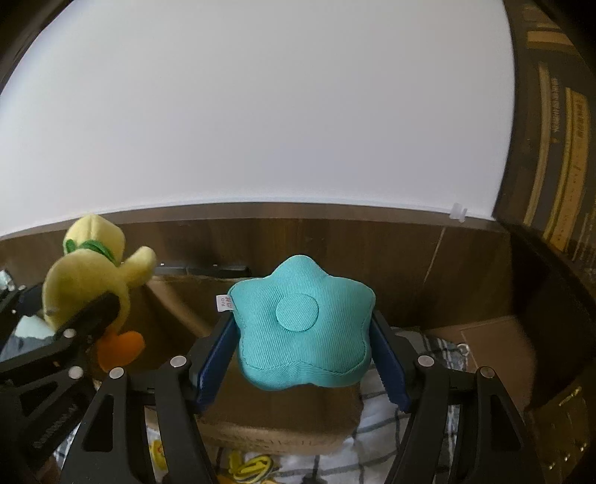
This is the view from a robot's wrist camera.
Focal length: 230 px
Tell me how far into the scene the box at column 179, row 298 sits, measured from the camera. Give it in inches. Around 8.9 in.
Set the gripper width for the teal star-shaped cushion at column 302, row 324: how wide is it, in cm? 6.2 cm
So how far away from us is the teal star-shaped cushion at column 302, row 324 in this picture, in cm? Depth: 9.7 cm.
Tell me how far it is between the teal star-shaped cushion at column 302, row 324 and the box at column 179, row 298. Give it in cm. ~18.8 cm
